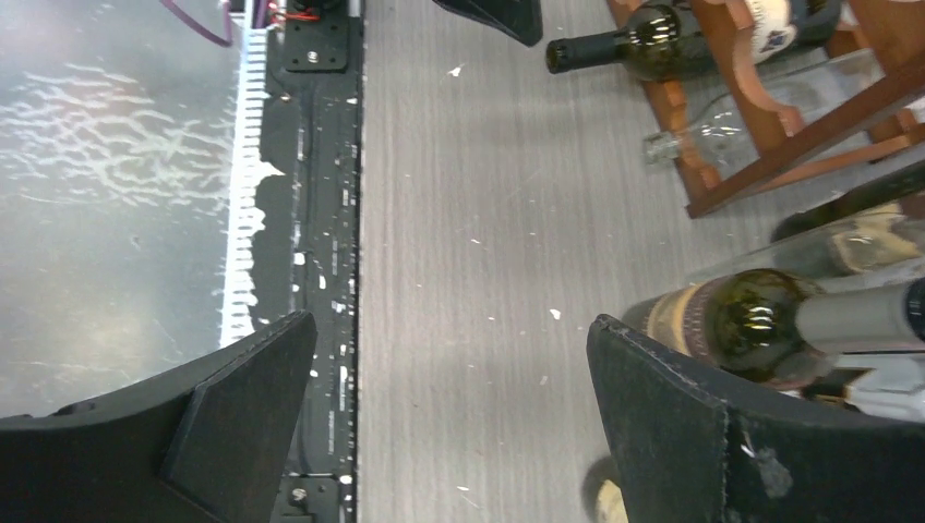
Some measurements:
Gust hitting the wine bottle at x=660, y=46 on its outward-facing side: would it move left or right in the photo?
Left
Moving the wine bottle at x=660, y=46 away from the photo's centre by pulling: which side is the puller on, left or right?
Right
